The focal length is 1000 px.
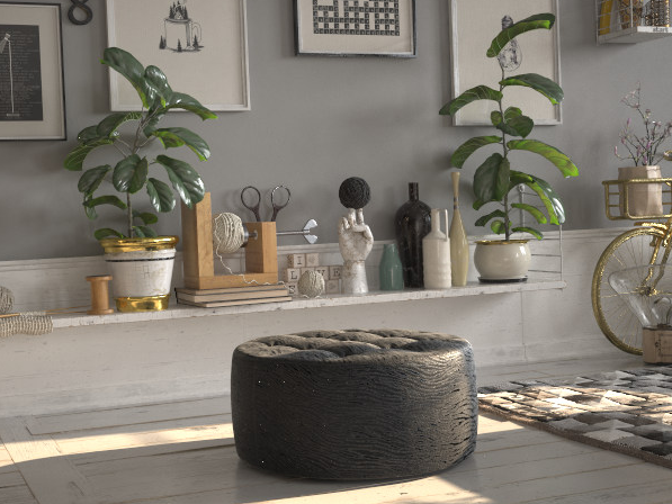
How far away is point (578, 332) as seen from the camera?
16.0ft

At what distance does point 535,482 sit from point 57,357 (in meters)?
1.95

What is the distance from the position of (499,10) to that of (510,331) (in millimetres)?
1467

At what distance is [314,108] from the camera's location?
167 inches

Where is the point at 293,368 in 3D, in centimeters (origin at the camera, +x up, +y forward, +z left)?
(-32, 271, 12)

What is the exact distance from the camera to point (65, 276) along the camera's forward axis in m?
3.80

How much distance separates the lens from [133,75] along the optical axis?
3.49m

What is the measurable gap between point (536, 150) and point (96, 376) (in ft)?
6.93

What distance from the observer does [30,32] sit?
12.1 feet

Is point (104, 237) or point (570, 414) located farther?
point (104, 237)

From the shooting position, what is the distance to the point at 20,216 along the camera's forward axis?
372 cm

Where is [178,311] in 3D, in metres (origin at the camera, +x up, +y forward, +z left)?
(-0.22, 3.69, 0.59)

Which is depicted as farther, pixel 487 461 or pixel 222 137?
pixel 222 137

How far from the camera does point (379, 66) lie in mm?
4375

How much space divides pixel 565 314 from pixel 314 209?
54.6 inches

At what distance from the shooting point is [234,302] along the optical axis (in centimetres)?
376

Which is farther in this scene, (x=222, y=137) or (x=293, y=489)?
(x=222, y=137)

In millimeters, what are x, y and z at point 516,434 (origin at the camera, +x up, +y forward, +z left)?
(-581, 3244, -568)

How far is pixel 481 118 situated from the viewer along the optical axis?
180 inches

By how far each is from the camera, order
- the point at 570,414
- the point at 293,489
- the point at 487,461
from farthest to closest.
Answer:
the point at 570,414 > the point at 487,461 > the point at 293,489

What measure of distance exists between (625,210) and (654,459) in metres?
1.98

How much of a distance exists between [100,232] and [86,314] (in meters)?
0.33

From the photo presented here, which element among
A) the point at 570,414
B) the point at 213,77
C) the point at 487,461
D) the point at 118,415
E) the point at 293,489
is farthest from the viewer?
the point at 213,77
